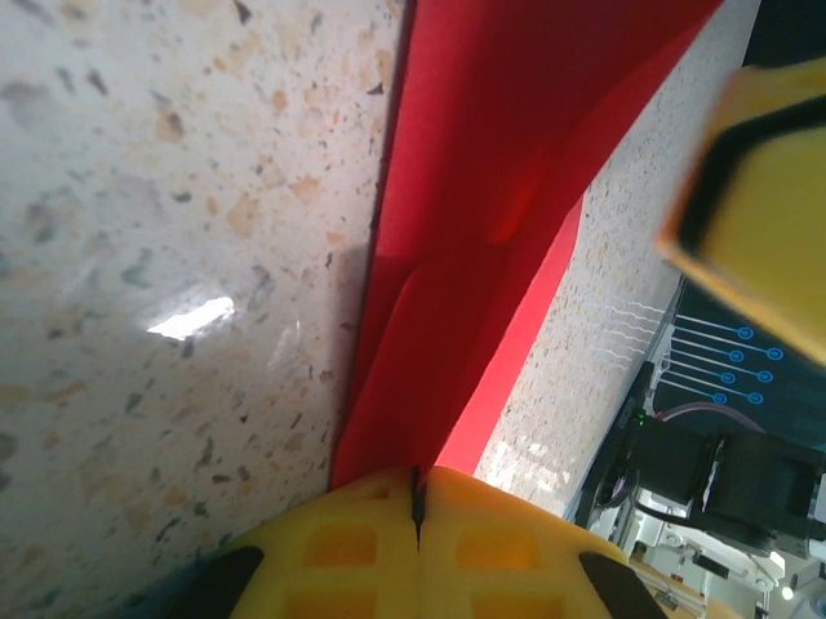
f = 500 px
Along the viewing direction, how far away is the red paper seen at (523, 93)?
8.9 cm.
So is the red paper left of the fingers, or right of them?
Right.
